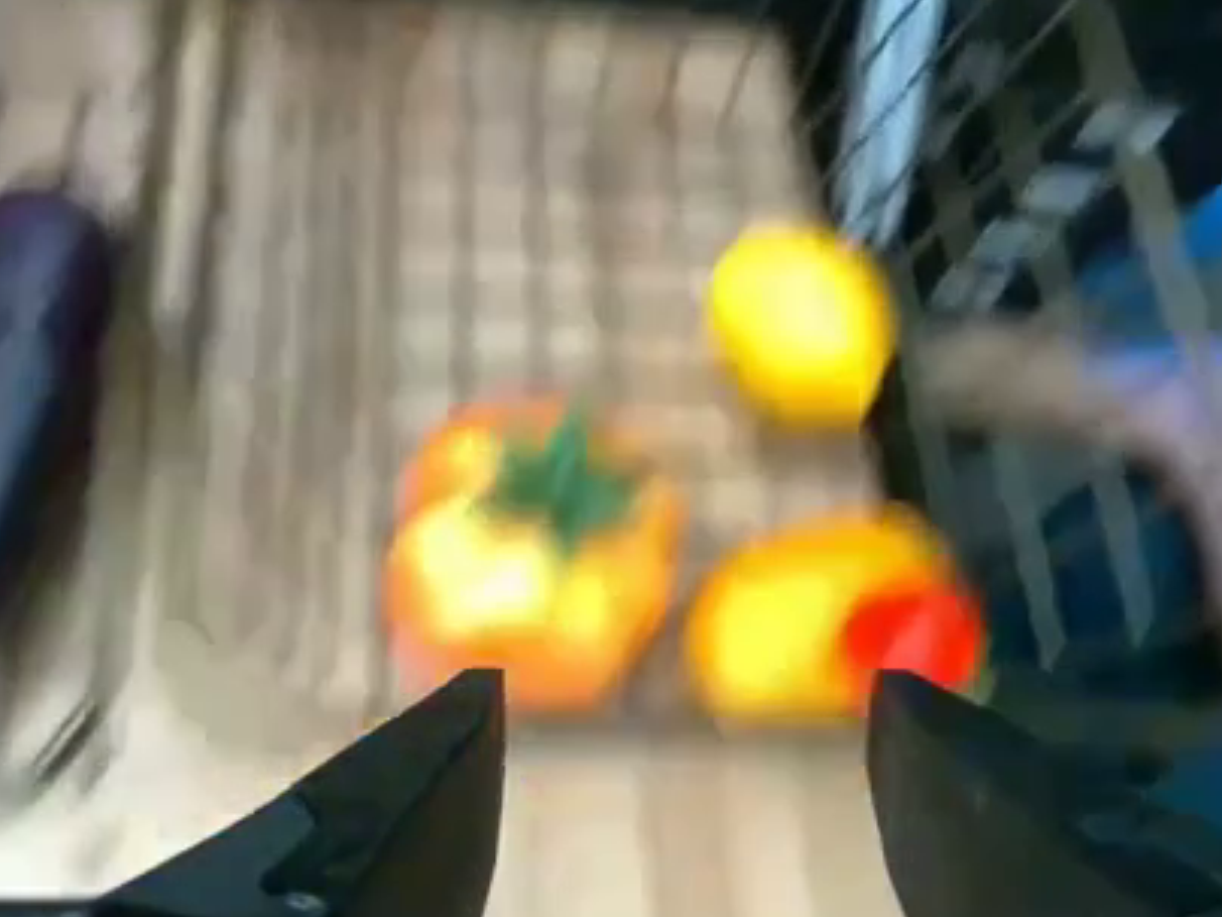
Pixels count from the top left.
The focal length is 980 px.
Panning which way, right or left, would be a mistake if you want the smooth yellow-orange lemon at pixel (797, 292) centred in the shot? left
Counting the orange pepper at pixel (536, 546) and the smooth yellow-orange lemon, how many lie further right in the image than the smooth yellow-orange lemon: one or none? none
If the items were listed from top to bottom as they appear in the image, would the orange pepper at pixel (536, 546) come before the smooth yellow-orange lemon? no
